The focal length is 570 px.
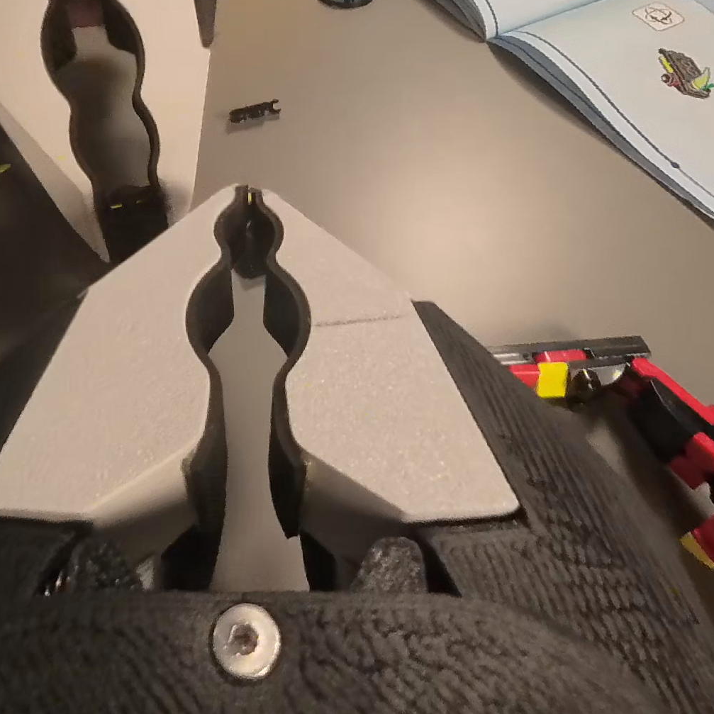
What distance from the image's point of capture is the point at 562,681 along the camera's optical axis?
58 mm

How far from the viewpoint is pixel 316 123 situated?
231 mm

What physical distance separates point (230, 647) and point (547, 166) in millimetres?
218

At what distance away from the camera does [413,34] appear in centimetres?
26.3

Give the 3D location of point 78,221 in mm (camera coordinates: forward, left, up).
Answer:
(161, 87, 42)

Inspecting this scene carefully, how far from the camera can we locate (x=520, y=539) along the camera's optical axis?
0.071 meters

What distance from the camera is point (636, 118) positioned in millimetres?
236

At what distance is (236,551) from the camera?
16.0 cm

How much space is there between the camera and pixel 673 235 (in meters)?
0.220

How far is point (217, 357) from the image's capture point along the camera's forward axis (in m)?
0.182

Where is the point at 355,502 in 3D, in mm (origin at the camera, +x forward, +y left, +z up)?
(72, 1, -16)

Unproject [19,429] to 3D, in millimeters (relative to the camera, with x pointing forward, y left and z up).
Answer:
(71, 44, -9)

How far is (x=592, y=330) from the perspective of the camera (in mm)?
200
